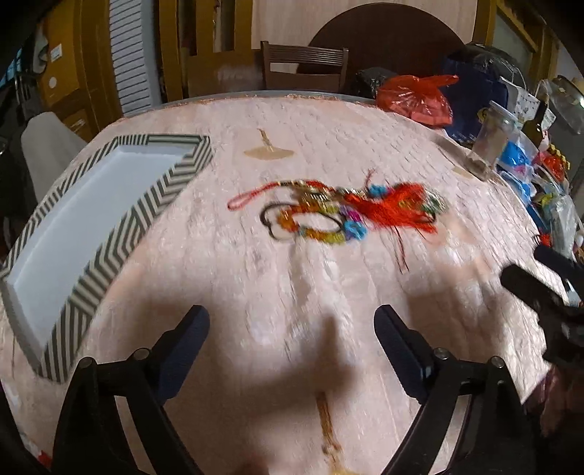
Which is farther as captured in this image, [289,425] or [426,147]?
[426,147]

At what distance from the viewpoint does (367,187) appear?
26.0 cm

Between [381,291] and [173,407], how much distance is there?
7.30 inches

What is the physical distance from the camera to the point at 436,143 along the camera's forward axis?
0.410 meters

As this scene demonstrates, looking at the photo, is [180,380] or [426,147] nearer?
[180,380]

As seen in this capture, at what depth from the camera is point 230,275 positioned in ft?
0.582

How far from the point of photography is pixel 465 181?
0.322 m

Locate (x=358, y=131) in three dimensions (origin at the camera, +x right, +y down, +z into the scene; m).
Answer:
(0.126, -0.219, 0.379)

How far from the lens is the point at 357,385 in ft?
0.421

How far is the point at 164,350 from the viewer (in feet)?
0.221

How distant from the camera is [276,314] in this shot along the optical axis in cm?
16.0

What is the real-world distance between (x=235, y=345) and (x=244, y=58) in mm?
1062

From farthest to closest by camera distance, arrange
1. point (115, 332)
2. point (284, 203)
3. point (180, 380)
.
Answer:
point (284, 203) → point (115, 332) → point (180, 380)

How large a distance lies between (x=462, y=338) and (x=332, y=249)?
0.501ft

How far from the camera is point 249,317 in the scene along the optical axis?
0.157m

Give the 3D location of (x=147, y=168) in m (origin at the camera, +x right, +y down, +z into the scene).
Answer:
(-0.213, -0.114, 0.267)

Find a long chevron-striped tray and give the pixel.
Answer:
[84,227]

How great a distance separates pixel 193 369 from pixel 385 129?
51.8 centimetres
